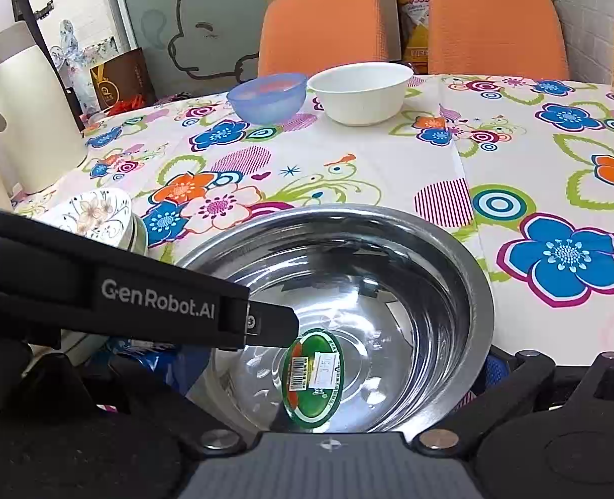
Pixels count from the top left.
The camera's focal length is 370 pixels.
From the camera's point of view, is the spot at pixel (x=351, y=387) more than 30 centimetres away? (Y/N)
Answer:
N
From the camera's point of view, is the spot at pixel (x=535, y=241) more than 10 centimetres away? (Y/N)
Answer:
Y
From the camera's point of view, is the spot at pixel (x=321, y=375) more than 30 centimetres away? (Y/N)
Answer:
N
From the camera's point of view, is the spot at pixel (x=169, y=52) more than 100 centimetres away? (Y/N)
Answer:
Y
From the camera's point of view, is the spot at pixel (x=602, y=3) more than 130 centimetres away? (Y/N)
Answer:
N
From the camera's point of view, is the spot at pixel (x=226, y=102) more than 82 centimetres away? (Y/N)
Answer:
N
